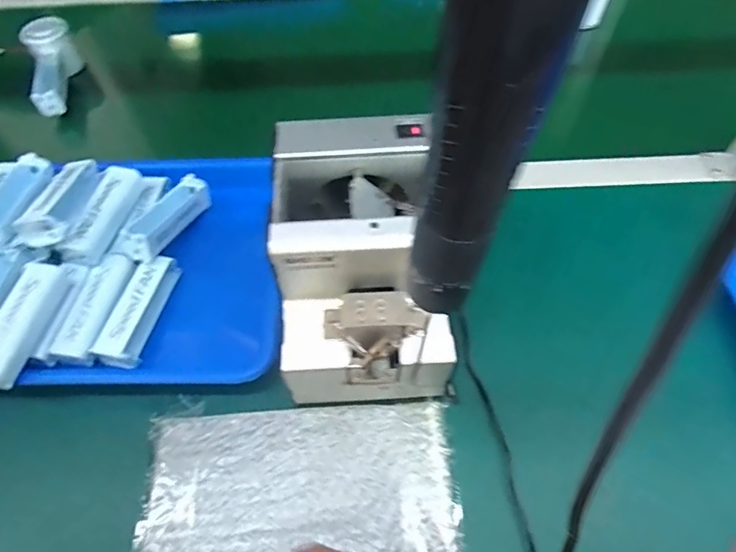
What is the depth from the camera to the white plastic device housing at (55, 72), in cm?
64.6
